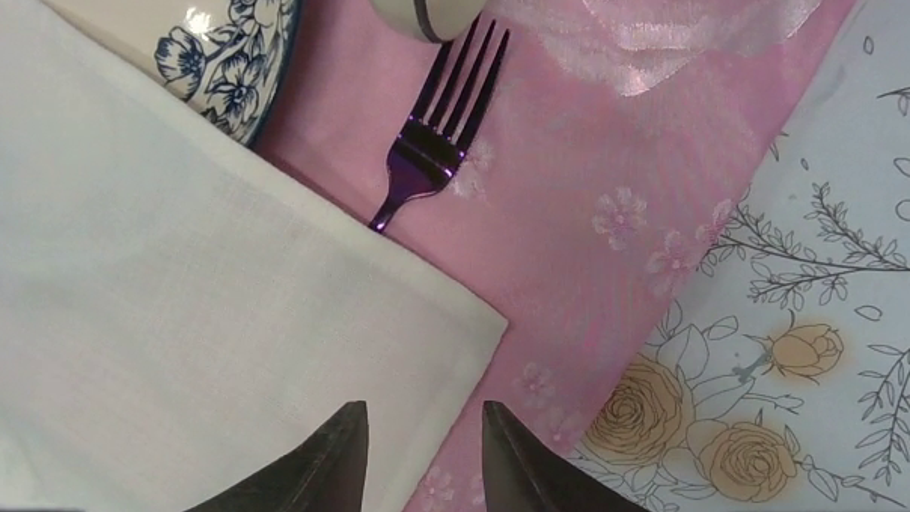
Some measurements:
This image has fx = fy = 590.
gap between jaw tips and the plate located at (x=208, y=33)? In centimetres, please.
15.9 centimeters
Does the end effector need a leftward or rightward shift to align with the cream-white cloth napkin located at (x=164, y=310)?
Left
How much more forward travel do the fingers need to be level with the cream-white cloth napkin? In centimetres, please.
7.4 centimeters
